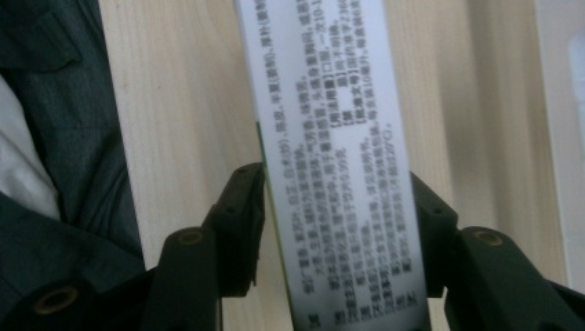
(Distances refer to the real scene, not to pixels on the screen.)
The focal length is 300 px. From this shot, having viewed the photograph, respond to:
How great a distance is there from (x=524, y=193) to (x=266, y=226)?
0.460 ft

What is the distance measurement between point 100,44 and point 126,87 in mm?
129

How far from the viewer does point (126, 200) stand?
0.245 meters

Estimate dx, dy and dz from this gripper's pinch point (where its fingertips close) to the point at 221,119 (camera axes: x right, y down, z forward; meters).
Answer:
(-0.043, -0.029, 0.034)

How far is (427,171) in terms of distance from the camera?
15.6 cm

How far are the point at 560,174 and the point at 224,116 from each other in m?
0.182

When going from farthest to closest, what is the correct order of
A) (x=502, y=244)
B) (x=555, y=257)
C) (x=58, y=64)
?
(x=58, y=64) > (x=555, y=257) > (x=502, y=244)

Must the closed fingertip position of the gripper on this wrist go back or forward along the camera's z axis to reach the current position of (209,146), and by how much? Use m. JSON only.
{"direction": "forward", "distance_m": 0.035}

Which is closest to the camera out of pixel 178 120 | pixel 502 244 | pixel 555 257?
pixel 502 244

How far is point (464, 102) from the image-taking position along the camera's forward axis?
155 millimetres

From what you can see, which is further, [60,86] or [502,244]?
[60,86]

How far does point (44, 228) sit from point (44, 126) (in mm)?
75

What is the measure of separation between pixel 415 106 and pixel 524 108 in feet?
0.198

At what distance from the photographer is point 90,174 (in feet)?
0.761

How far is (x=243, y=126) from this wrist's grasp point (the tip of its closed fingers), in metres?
0.055

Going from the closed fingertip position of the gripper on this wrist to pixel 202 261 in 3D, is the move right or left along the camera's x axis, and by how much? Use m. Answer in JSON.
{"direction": "left", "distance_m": 0.028}

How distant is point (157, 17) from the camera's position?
0.465ft

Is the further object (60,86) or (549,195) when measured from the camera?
(60,86)

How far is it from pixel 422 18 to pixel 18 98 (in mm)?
273

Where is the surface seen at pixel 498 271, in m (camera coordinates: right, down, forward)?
(0.040, 0.021, 0.058)

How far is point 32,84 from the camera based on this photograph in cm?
22.0

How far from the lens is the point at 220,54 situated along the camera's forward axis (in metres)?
0.145

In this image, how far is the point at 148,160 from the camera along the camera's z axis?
0.476 ft

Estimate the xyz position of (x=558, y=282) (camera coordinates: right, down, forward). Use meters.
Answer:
(0.149, 0.065, 0.167)

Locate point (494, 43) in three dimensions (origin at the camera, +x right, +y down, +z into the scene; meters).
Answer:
(0.105, -0.063, 0.154)

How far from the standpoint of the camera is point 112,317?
0.199ft
